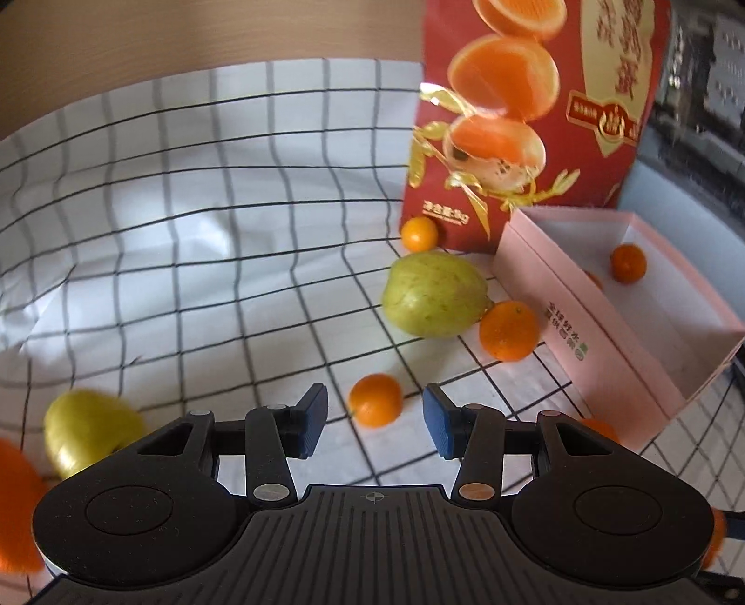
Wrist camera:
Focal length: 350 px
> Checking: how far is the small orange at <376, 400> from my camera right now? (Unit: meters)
Somewhere near 0.17 meters.
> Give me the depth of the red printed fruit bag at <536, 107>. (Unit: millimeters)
About 219 millimeters.
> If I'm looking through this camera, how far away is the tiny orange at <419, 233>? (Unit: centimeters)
That's 29 centimeters.
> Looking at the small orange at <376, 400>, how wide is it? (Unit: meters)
About 0.03 meters across.
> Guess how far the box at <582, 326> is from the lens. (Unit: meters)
0.20 meters from the camera.
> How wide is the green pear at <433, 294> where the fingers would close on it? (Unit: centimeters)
Around 7 centimeters across.
